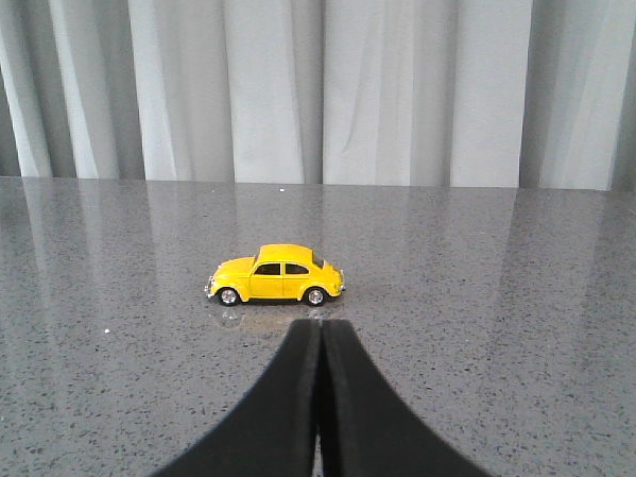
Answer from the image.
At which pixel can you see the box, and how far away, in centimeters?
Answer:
Not in view
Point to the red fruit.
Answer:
No red fruit visible
Need depth of point (290, 453) from the camera.
Answer:
6.6 centimetres
Locate the beetle with one point.
Answer:
(274, 276)
